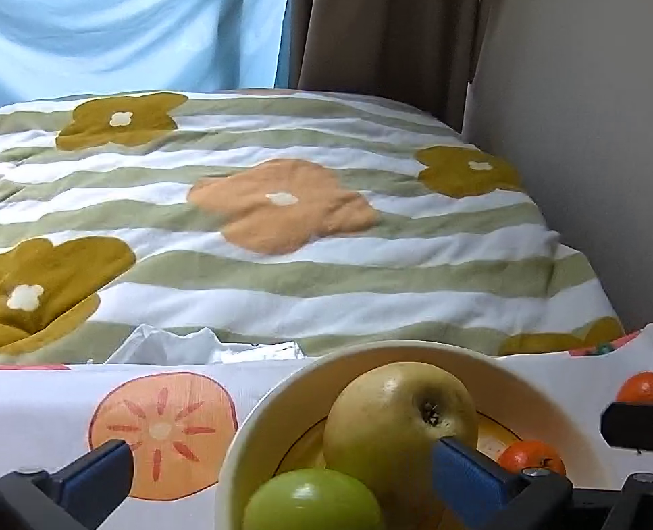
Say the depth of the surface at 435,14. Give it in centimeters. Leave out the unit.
126.0
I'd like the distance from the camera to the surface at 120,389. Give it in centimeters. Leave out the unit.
26.5
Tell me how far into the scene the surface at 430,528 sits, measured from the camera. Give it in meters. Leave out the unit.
0.203
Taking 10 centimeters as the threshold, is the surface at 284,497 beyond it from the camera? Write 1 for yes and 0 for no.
1
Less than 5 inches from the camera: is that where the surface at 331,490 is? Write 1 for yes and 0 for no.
0
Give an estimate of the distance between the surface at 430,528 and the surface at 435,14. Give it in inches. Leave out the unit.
53.7
